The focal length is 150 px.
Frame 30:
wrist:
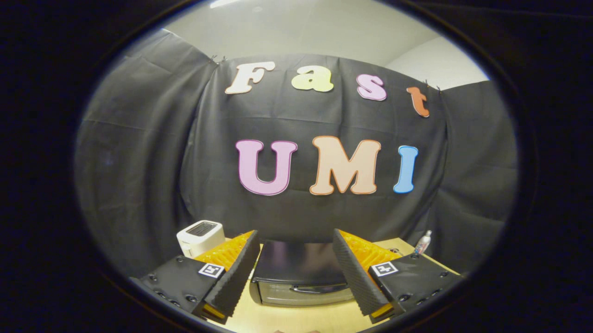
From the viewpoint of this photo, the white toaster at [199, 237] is 40.5 cm away.
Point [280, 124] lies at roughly 69.7 cm from the camera.
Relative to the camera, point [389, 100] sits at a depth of 68.7 cm.
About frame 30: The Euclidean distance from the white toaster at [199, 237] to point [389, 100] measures 120.7 cm.
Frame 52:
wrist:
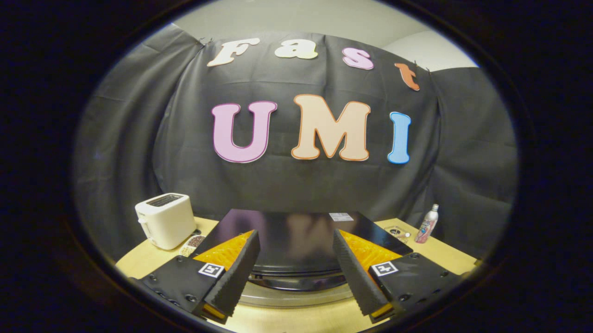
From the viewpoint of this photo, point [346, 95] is 59.1 cm away.
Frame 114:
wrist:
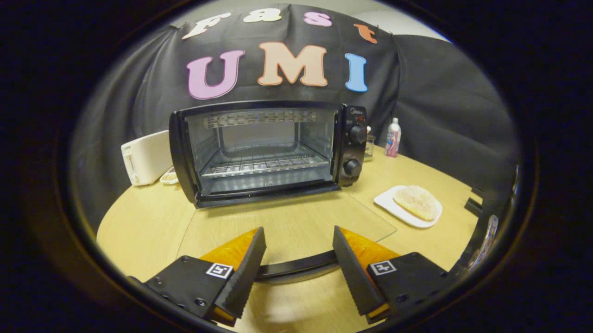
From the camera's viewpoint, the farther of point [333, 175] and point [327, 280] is point [333, 175].
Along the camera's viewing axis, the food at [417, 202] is 23.2 cm out.
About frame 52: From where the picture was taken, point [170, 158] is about 56.5 cm away.
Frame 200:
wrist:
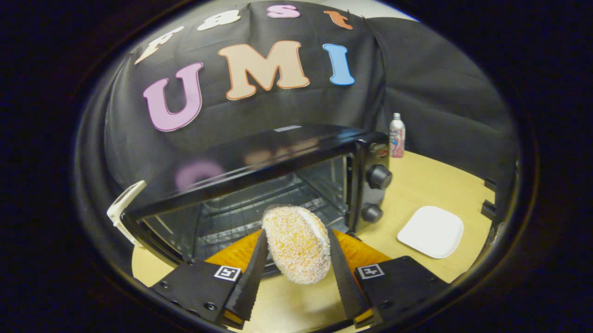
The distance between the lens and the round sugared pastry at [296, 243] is 11.3 cm.
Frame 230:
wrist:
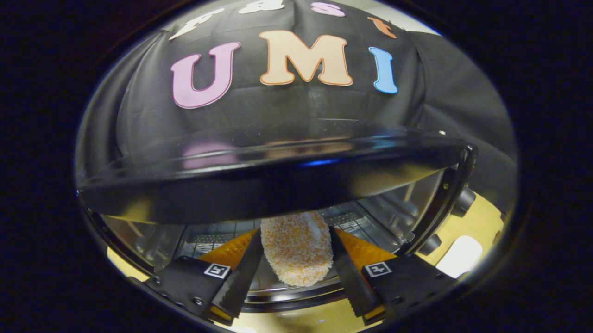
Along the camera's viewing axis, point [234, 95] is 41.2 cm out.
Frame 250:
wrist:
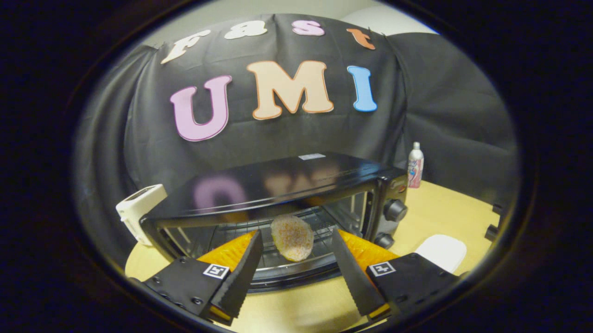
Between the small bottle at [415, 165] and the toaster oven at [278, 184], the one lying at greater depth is the small bottle.
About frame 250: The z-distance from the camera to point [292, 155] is 63.4 cm.
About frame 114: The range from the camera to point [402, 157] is 59.1 cm.
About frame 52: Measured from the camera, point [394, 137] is 63.7 cm away.
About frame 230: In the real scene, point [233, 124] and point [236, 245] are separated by 47.4 cm, point to point.
